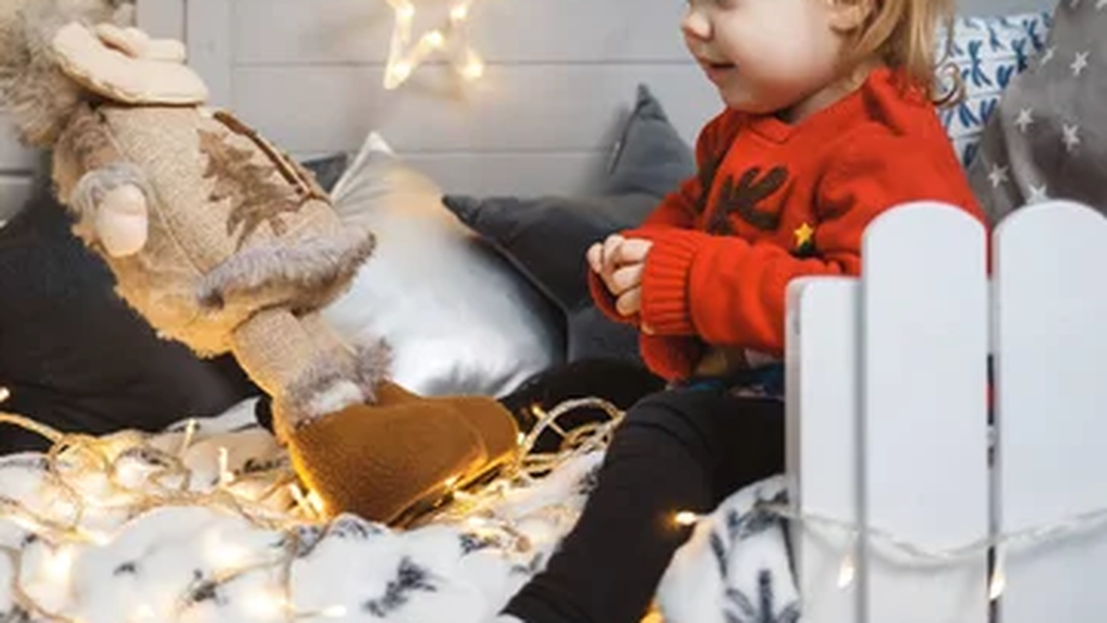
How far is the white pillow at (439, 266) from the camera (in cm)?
165.8
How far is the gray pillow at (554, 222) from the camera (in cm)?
164.7
